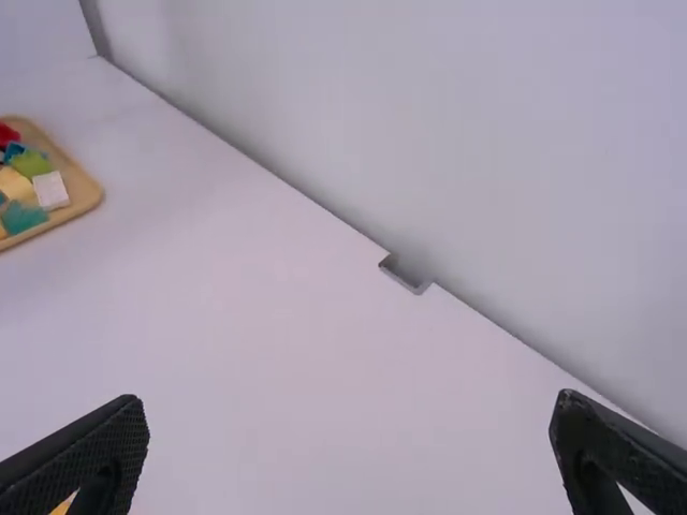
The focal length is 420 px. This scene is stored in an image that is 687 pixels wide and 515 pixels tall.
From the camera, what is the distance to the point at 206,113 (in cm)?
69.4

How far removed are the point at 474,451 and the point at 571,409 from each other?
337mm

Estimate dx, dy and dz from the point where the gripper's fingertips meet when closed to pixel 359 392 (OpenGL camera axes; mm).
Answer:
(13, -91, -315)

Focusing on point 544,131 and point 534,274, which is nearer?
point 544,131

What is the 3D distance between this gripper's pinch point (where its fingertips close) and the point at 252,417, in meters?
0.32

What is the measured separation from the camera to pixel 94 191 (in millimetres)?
555

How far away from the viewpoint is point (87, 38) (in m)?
0.78

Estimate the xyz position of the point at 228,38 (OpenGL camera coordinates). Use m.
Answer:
(-0.157, 0.301, -0.561)

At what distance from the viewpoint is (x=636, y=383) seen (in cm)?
41.8

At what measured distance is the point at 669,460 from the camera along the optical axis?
0.204 ft

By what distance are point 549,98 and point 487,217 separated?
0.431ft

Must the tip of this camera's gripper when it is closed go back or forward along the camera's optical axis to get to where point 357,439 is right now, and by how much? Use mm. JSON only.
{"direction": "forward", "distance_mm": 286}

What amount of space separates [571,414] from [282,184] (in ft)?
1.82

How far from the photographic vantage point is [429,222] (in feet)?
1.61

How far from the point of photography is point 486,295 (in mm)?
490

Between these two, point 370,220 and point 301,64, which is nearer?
point 301,64

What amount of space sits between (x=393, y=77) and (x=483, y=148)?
0.12 meters

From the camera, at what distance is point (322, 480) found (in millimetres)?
355

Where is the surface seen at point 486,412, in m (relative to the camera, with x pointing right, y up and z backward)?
(0.138, -0.146, -0.408)

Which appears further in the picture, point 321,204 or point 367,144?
point 321,204

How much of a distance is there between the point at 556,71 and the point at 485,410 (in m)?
0.31

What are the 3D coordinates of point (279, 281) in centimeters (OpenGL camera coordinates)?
(-7.5, -2.2, -48.9)

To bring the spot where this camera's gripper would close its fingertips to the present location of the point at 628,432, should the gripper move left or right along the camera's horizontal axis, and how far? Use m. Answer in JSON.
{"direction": "right", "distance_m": 0.047}

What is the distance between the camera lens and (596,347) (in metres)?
0.43

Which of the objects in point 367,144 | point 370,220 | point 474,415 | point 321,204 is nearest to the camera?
point 474,415

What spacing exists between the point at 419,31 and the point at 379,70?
0.201ft

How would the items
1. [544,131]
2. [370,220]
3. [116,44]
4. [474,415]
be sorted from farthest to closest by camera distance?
[116,44], [370,220], [474,415], [544,131]
